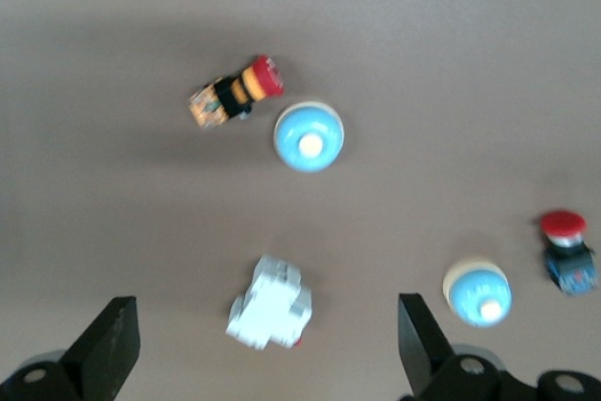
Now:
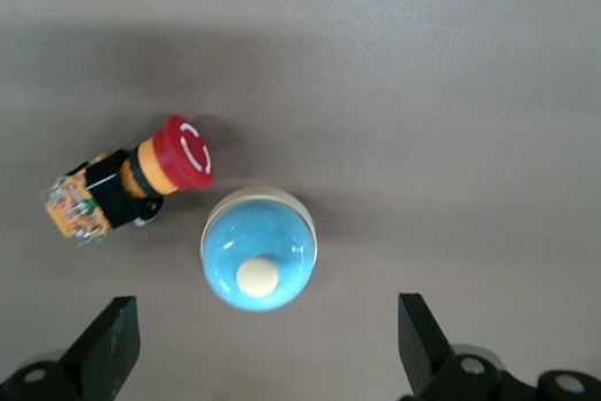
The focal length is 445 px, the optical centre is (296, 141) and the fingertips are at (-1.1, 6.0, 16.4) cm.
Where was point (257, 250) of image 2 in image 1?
[310, 131]
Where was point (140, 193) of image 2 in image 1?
[243, 99]
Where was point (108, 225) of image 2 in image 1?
[225, 116]
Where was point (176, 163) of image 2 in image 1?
[264, 81]
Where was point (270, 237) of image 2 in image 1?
[317, 125]
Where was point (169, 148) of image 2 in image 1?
[261, 72]
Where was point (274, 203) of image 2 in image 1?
[319, 107]
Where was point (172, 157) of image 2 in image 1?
[262, 77]
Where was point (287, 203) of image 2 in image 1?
[326, 108]
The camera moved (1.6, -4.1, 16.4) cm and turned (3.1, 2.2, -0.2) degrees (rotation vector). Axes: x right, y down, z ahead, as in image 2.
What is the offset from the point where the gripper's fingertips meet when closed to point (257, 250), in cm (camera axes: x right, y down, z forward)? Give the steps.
Same point in image 1: (310, 131)
Lens distortion: small
Corrected for the turn = (310, 131) rotated by (-3.1, -2.2, 0.2) degrees = (293, 155)
Disparity in y = 155 - 250 = -95 px
Pixels from centre = 155 - 141 = 14 px
Depth = (focal length * move down - pixels from centre * move ahead) / disparity = (445 * (-4.1) - 14 * 16.4) / (-95) = (-1824.5 - 229.6) / (-95) = -2054.1 / (-95) = 21.6 cm
Right of the camera = (x - centre x) * depth / focal length = (257 - 296) * 21.6 / 445 = -1.9 cm
Down from the camera = (y - centre y) * depth / focal length = (250 - 141) * 21.6 / 445 = 5.3 cm
Offset = (right, down, depth) - fingertips = (-1.9, 5.3, 21.6) - (-1.1, 6.0, 16.4) = (-0.8, -0.7, 5.2) cm
If I closed now, would that point be between the fingertips? no
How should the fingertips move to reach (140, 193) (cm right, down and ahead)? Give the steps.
Same point in image 1: (243, 99)
Lens distortion: small
Corrected for the turn = (243, 99) rotated by (-3.1, -2.2, 0.2) degrees = (226, 123)
Disparity in x = 226 - 140 = 86 px
Pixels from centre = 226 - 296 = -70 px
Depth = (focal length * move right - pixels from centre * move ahead) / disparity = (445 * 1.6 - (-70) * 16.4) / 86 = (712 - (-1148)) / 86 = 1860 / 86 = 21.6 cm
Right of the camera = (x - centre x) * depth / focal length = (140 - 296) * 21.6 / 445 = -7.6 cm
Down from the camera = (y - centre y) * depth / focal length = (193 - 141) * 21.6 / 445 = 2.5 cm
Offset = (right, down, depth) - fingertips = (-7.6, 2.5, 21.6) - (-1.1, 6.0, 16.4) = (-6.5, -3.5, 5.2) cm
If I closed now, would that point be between the fingertips? no
